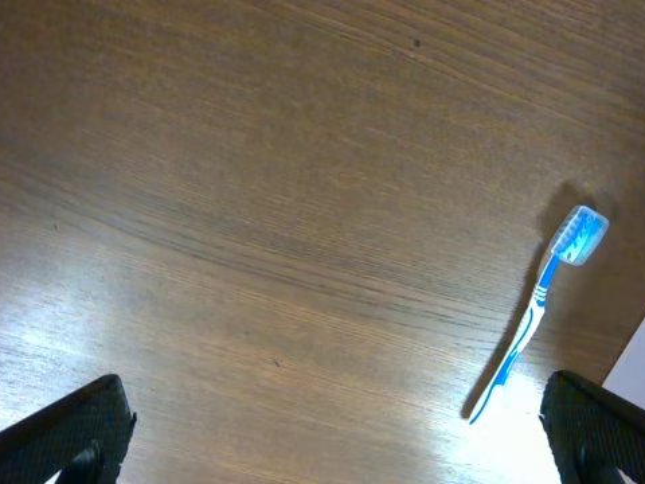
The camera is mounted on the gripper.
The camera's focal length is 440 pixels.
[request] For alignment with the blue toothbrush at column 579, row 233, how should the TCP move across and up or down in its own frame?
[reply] Right by 6.0 in, down by 1.7 in.
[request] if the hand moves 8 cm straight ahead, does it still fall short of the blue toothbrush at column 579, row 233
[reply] Yep.
